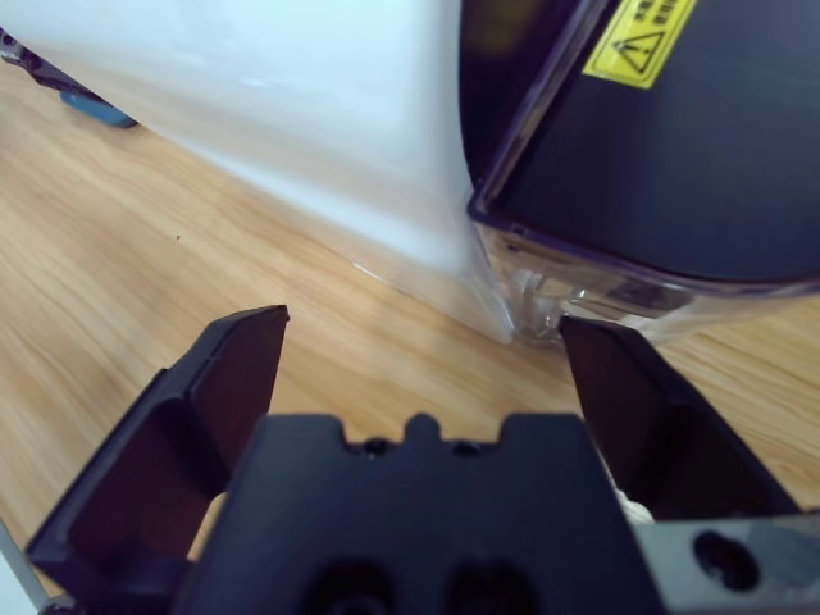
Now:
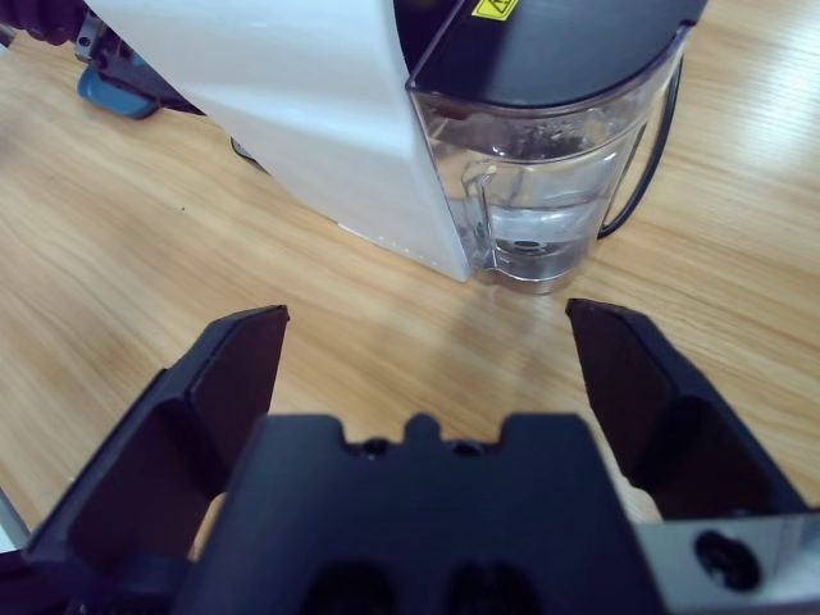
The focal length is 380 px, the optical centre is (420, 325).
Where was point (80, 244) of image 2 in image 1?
[72, 274]
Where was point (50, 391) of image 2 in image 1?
[51, 439]
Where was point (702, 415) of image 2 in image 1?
on the gripper
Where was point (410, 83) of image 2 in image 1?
[476, 205]
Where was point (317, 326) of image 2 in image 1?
[332, 385]
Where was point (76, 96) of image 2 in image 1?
[59, 101]
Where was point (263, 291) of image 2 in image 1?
hidden
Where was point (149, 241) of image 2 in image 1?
[144, 274]
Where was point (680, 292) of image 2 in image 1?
[780, 369]
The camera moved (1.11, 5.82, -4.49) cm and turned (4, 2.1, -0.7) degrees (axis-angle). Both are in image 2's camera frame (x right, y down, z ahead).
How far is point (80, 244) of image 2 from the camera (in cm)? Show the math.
In image 1: (72, 274)
Lens distortion: small
Corrected for the turn = (72, 274) rotated by (-4, -2.1, 0.7) degrees = (49, 295)
Disparity in y = 295 - 244 = 51 px
Pixels from centre = 295 - 325 = -30 px
Depth = (focal length * move down - pixels from centre * move ahead) / disparity = (380 * 5.82 - (-30) * (-4.49)) / 51 = (2211.6 - 134.7) / 51 = 2076.9 / 51 = 40.7 cm
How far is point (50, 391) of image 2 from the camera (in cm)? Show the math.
In image 1: (51, 439)
Lens distortion: too large to triangulate
Depth by eye ~ 36.2 cm
